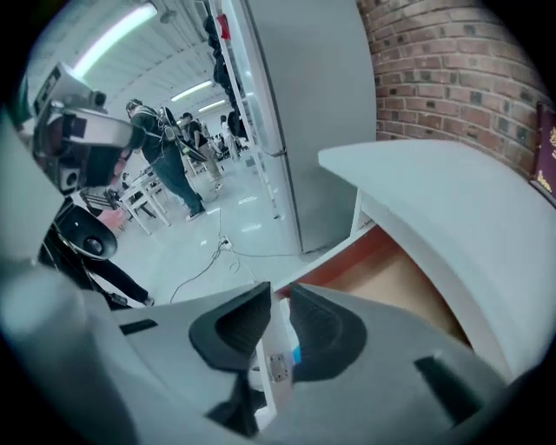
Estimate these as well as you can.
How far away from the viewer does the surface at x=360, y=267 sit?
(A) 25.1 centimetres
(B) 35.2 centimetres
A
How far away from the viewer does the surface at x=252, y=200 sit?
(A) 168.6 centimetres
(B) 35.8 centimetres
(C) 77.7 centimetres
A
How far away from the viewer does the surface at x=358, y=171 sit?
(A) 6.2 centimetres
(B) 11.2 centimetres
B
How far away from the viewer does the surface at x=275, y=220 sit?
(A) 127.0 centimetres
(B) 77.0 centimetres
A
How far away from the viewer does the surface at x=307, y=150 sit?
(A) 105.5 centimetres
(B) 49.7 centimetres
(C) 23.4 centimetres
B
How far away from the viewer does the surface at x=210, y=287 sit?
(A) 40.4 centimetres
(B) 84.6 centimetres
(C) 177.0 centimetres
B
